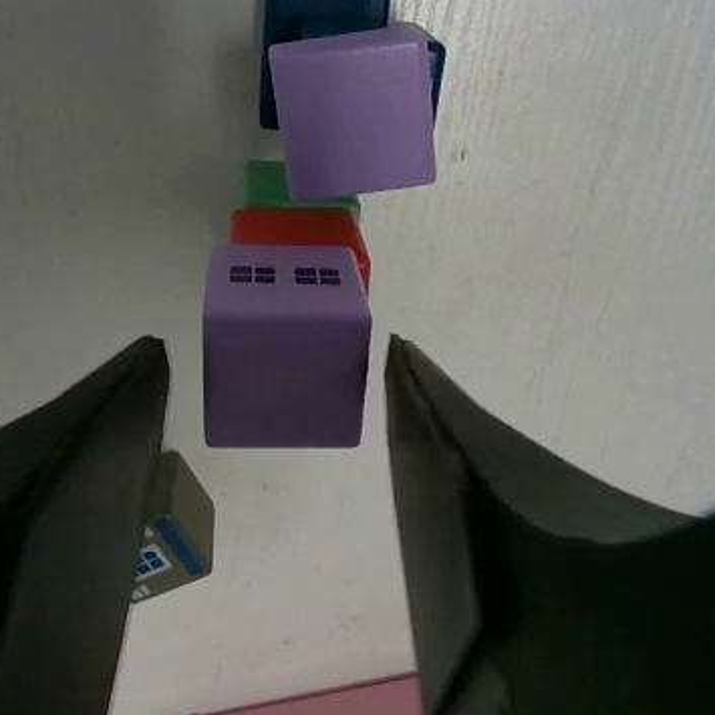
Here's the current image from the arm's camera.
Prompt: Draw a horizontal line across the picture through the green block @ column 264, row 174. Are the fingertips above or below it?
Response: In the picture, the fingertips are below the green block @ column 264, row 174.

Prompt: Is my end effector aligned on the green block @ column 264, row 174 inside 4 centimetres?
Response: yes

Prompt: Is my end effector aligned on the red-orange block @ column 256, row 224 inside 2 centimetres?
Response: yes

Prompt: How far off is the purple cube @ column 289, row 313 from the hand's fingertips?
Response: roughly 1.5 centimetres

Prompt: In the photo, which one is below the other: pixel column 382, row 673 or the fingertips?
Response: Pixel column 382, row 673 appears below the fingertips in the photo.

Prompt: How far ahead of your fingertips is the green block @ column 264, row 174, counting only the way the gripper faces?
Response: Estimated 6.9 centimetres.

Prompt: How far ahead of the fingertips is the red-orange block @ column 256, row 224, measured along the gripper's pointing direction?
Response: 3.7 centimetres.

